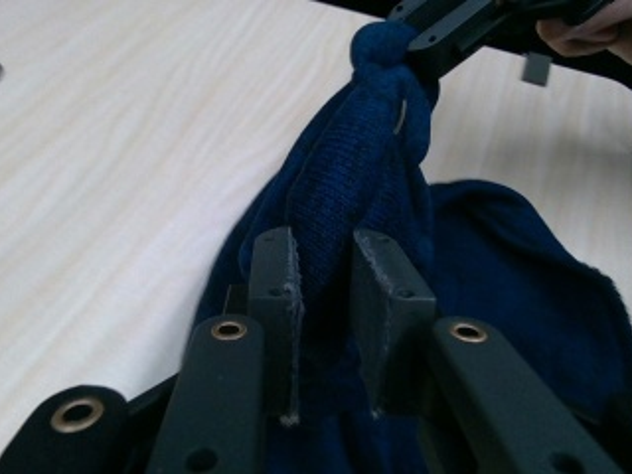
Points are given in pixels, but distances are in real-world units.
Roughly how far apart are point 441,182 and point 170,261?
192 mm

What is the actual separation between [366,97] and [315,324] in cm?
7.3

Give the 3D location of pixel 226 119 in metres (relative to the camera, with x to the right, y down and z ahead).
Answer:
(-0.071, -0.092, 0.330)

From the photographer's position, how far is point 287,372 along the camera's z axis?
0.257ft

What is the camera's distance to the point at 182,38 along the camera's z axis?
0.39 m

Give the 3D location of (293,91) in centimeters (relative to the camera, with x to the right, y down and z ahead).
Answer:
(-1.9, -12.1, 35.6)

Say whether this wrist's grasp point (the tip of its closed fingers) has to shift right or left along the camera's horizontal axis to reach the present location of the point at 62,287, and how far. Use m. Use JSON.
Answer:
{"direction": "left", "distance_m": 0.148}

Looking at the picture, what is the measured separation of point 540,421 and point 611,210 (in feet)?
1.02

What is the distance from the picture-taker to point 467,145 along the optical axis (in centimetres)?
33.5

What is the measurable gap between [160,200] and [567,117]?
0.33 m

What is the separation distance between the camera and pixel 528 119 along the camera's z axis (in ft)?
1.17

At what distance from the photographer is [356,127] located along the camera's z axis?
0.367ft

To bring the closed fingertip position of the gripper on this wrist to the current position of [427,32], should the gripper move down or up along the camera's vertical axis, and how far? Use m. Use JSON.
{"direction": "up", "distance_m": 0.097}

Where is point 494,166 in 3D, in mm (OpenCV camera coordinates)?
(130, -51, 324)

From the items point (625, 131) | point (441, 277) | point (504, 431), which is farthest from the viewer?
point (625, 131)

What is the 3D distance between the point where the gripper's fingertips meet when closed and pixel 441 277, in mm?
162

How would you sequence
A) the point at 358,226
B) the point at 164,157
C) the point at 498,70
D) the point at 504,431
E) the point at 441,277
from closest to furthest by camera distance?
the point at 504,431 → the point at 358,226 → the point at 441,277 → the point at 164,157 → the point at 498,70

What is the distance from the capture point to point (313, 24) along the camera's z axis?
41.7cm

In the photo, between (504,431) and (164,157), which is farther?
(164,157)

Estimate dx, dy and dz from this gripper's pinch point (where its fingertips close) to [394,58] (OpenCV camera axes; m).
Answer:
(0.032, -0.083, 0.070)

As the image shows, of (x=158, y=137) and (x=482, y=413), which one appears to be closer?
(x=482, y=413)

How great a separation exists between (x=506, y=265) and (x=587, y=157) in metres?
0.14

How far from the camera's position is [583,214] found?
0.30 meters

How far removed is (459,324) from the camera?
7.4cm

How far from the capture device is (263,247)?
0.09m

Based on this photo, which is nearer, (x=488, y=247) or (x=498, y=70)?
(x=488, y=247)

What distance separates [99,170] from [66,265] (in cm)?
7.8
